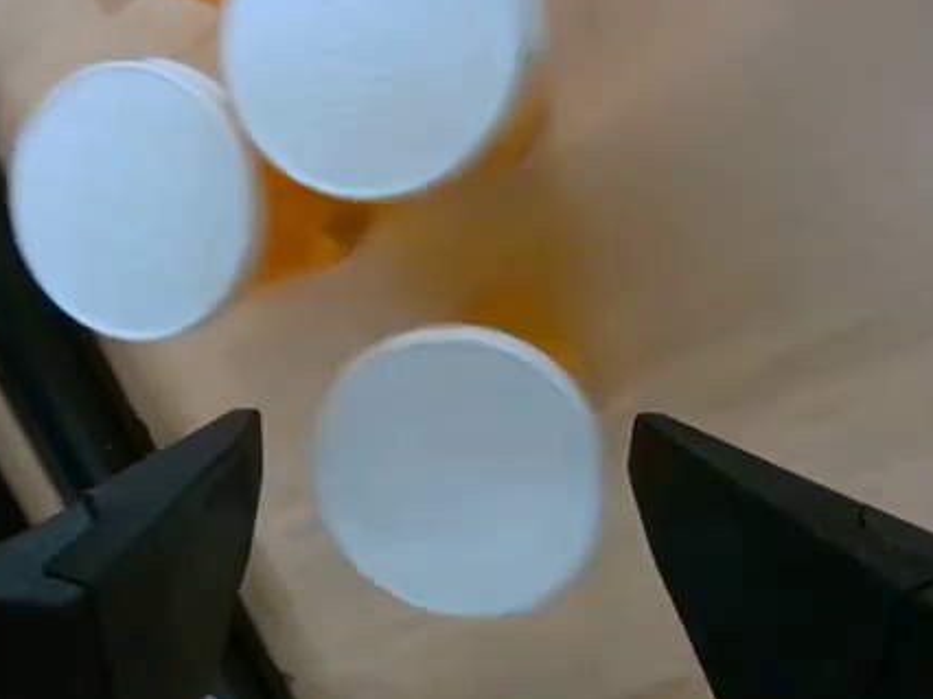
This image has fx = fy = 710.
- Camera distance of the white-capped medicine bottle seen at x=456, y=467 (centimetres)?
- 10.5 cm from the camera.
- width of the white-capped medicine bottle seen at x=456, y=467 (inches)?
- Around 1.7 in, I'd say.
